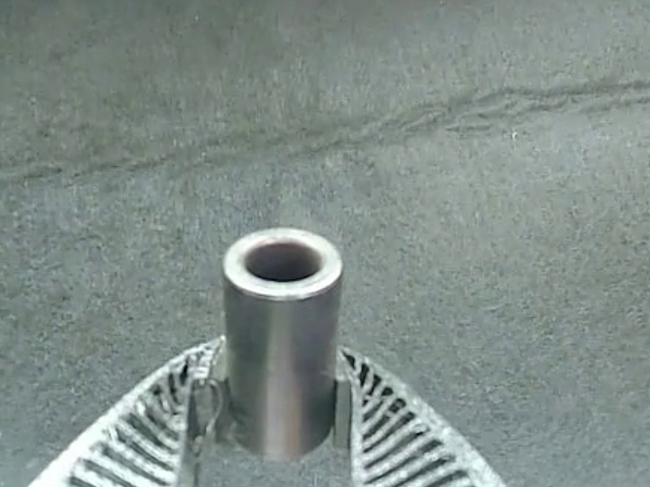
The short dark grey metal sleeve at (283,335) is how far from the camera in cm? roughly 10.2 cm
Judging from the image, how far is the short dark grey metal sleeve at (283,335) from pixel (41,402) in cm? roughly 13.5 cm
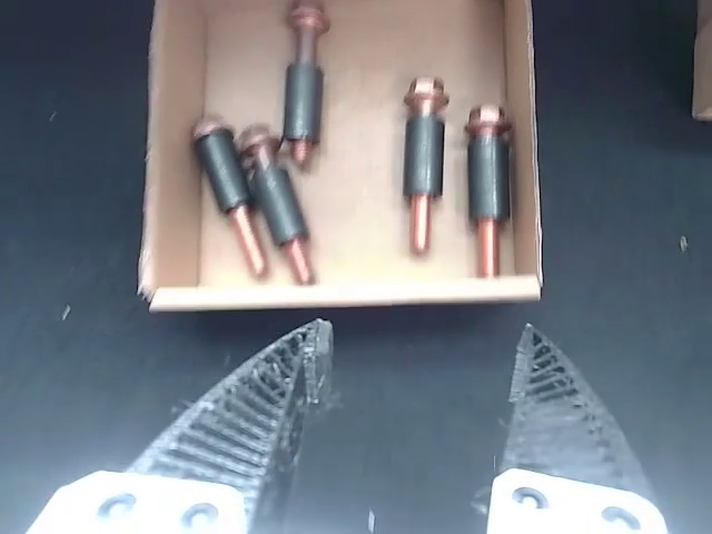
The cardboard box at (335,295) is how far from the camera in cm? roughly 20.4 cm
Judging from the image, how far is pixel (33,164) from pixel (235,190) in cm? roughly 12.1 cm
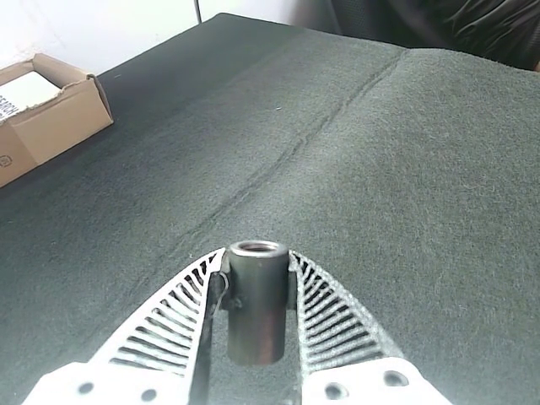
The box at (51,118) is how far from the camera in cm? roughly 36.2 cm
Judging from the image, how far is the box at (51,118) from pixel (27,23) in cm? roughly 13.6 cm
